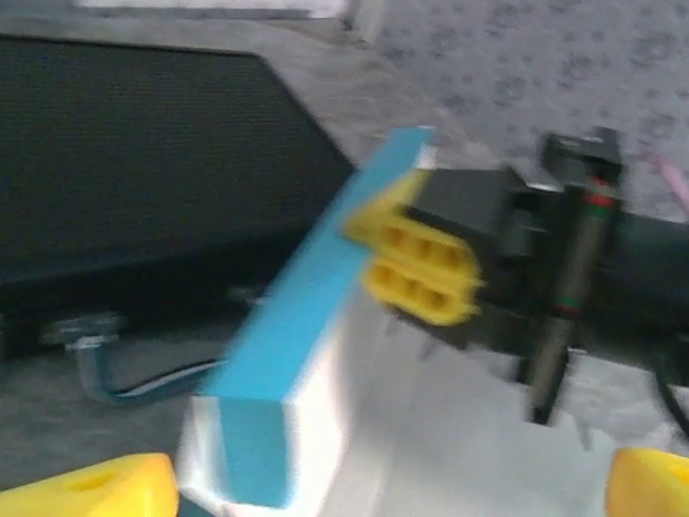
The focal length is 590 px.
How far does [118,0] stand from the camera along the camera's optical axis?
23.02 inches

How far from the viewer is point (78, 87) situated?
355 mm

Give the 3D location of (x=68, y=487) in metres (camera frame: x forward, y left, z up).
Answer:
(0.080, 0.037, -0.031)

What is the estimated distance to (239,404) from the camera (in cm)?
16.2

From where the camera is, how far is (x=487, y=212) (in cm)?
20.7

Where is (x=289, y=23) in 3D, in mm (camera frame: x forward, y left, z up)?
(712, 66, 283)

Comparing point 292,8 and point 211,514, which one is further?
point 292,8

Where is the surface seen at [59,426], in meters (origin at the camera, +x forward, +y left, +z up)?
(0.277, 0.132, -0.078)

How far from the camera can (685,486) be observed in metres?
0.072

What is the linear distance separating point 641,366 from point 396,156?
0.504ft

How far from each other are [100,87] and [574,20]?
532mm

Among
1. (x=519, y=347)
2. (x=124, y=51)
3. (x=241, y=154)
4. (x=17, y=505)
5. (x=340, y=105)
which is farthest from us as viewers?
(x=340, y=105)

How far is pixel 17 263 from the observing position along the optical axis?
0.839 feet

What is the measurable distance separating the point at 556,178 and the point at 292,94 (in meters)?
0.297

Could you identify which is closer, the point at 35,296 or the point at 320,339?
the point at 320,339

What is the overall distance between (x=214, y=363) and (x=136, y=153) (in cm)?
12.5

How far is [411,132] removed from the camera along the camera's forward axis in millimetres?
326

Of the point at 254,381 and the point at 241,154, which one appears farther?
the point at 241,154

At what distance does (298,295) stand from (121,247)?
122mm

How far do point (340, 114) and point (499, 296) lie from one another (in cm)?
42.6

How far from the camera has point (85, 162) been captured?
0.313 meters

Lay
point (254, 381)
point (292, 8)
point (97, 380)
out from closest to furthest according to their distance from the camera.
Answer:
point (254, 381), point (97, 380), point (292, 8)

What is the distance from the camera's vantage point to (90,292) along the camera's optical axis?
0.276 m
